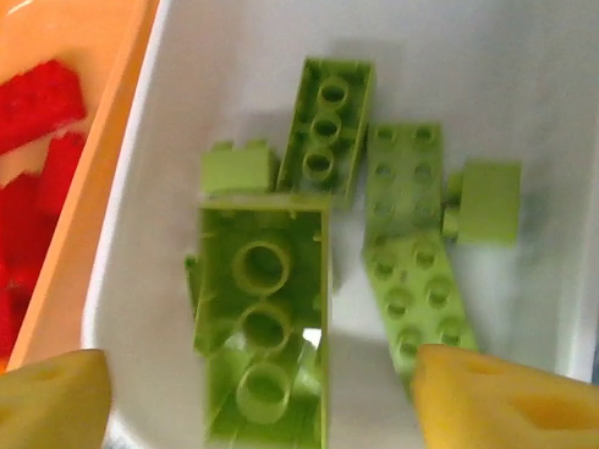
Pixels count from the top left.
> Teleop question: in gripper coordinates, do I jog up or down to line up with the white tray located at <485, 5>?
Up.
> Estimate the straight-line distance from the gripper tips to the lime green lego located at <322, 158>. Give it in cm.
Roughly 12.7 centimeters.
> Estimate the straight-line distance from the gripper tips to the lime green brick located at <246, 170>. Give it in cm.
Roughly 12.0 centimeters.
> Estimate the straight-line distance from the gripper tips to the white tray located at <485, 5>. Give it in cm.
Roughly 19.9 centimeters.
